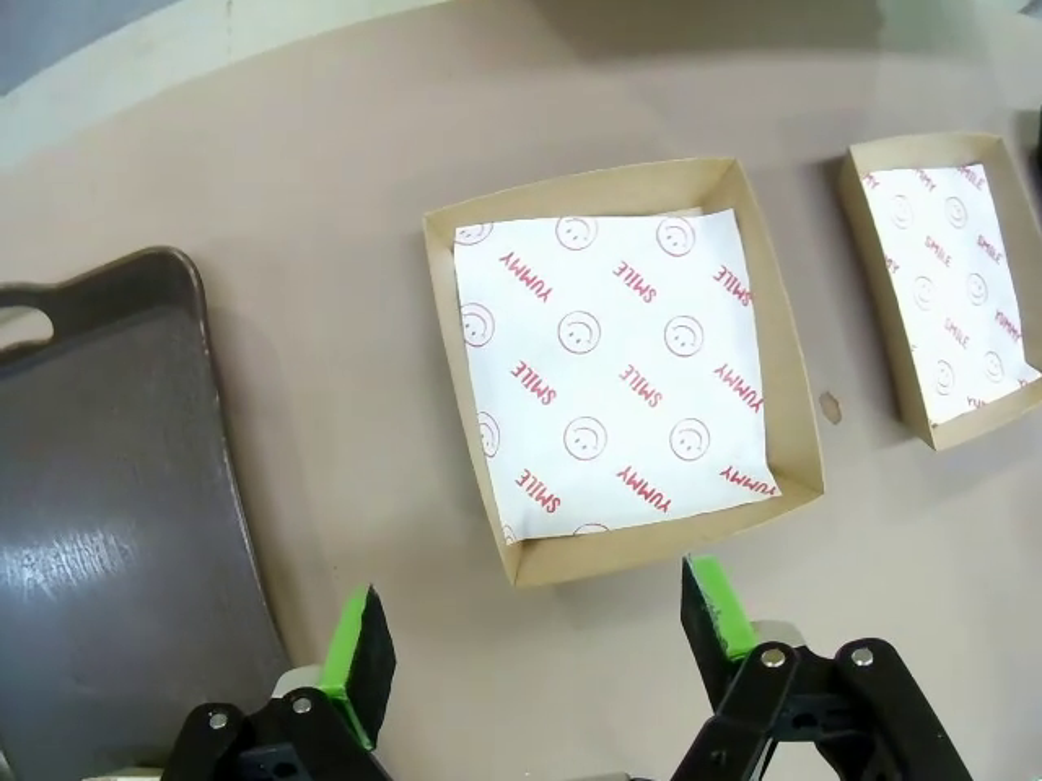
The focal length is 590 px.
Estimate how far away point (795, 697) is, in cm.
8.4
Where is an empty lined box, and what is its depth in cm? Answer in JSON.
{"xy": [619, 366], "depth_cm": 24.0}
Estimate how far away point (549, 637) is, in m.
0.237
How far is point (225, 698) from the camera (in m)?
0.225
